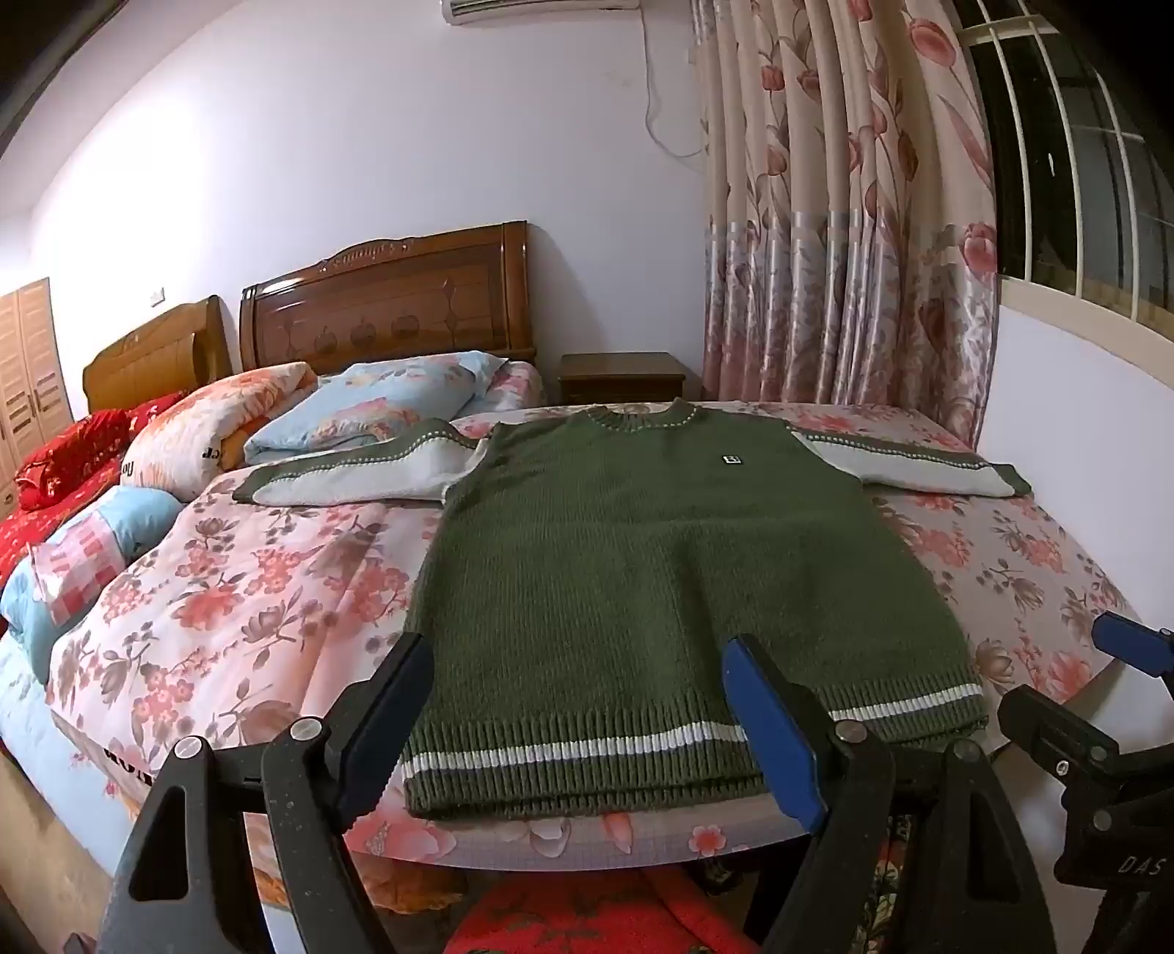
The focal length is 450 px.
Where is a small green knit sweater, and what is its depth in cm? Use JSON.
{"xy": [645, 572], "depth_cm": 32.9}
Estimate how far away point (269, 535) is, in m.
0.41
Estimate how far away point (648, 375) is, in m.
1.59
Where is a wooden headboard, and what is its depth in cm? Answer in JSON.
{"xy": [389, 300], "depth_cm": 164.6}
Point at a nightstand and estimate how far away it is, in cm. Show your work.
Location: (624, 377)
Edge pixels: (557, 379), (687, 376)
Apparent size = √((687 − 557)² + (379 − 376)²) = 130 px
Actual size ≈ 47.3 cm
Depth = focal length × actual size ÷ apparent size = 450 × 47.3 ÷ 130 = 163.7 cm
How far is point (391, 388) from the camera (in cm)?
109.0
